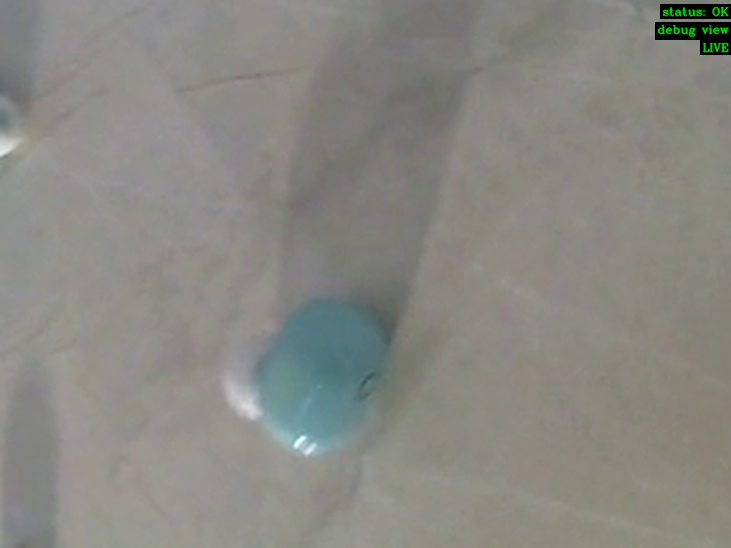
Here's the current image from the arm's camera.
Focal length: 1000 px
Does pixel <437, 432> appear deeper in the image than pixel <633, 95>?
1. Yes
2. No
1. Yes
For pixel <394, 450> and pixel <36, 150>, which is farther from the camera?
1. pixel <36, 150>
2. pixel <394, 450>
1. pixel <36, 150>
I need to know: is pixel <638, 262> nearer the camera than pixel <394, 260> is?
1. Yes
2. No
1. Yes
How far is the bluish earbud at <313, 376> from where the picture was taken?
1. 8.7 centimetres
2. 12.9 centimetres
2. 12.9 centimetres
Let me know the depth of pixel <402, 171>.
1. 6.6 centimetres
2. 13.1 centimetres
2. 13.1 centimetres
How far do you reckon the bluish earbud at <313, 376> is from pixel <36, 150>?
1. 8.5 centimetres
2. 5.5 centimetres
1. 8.5 centimetres
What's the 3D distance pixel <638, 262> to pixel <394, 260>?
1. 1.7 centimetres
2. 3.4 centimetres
2. 3.4 centimetres
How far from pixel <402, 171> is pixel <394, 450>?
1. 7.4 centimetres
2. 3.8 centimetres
2. 3.8 centimetres
